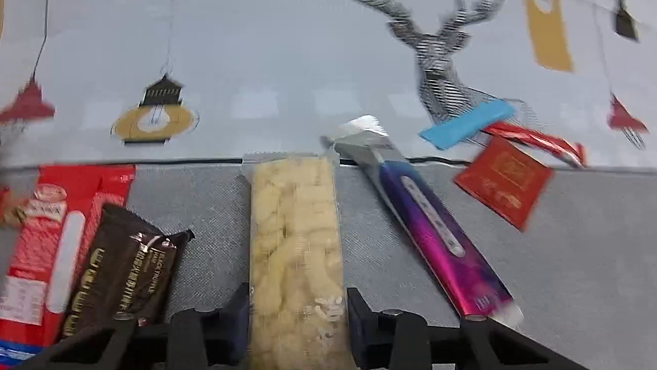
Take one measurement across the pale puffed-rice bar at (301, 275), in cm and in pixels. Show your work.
Real span ≈ 3.3 cm
Edge pixels: (249, 283), (342, 270)
Apparent span = √((342 - 249)² + (283 - 270)²) = 94 px
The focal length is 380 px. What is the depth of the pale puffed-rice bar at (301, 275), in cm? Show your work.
Depth = focal length × real span / apparent span = 380 × 3.3 / 94 = 13.3 cm
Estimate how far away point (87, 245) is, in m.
0.169
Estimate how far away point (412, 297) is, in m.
0.172
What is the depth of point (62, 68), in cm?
27.1
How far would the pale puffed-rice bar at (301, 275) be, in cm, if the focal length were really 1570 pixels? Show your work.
Depth = focal length × real span / apparent span = 1570 × 3.3 / 94 = 55.1 cm
